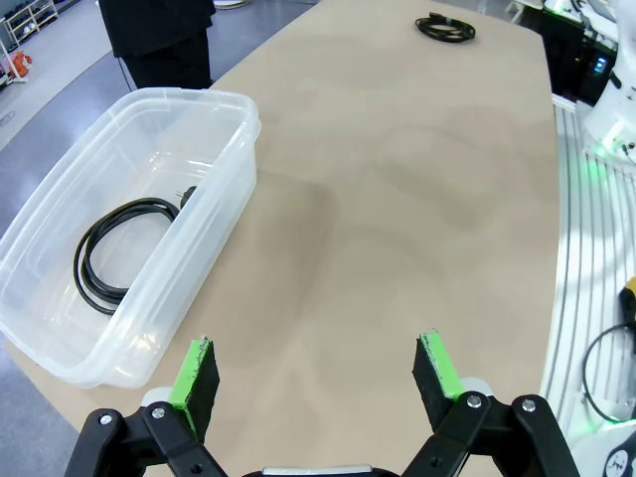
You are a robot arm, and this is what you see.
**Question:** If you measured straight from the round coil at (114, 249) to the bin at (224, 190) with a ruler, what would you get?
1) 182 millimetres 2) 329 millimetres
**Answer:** 1

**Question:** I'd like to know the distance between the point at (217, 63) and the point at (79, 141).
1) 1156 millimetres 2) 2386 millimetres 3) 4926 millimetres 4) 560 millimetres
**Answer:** 2

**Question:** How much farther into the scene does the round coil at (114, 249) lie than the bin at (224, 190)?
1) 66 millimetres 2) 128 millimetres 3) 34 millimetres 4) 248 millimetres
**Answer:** 1

